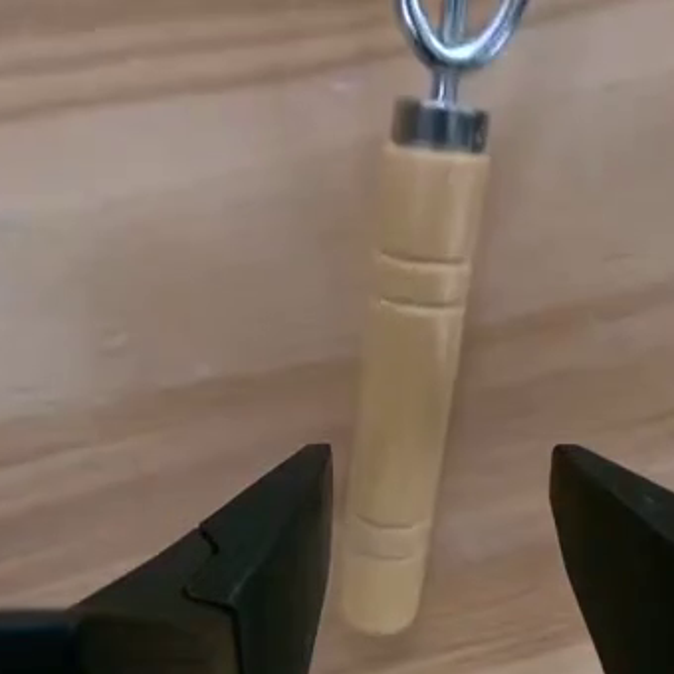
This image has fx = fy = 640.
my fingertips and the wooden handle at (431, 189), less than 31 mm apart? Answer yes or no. No.
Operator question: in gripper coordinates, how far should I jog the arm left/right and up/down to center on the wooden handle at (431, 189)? 4 mm left, then 45 mm up.
